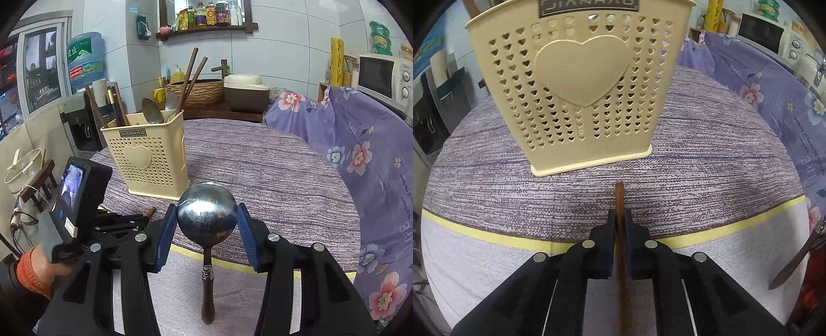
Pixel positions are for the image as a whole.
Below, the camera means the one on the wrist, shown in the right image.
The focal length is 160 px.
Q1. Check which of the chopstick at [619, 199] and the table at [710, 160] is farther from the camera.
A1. The table is farther.

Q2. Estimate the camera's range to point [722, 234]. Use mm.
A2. Roughly 120mm from the viewpoint.

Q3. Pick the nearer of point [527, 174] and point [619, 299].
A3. It looks like point [619, 299] is nearer.

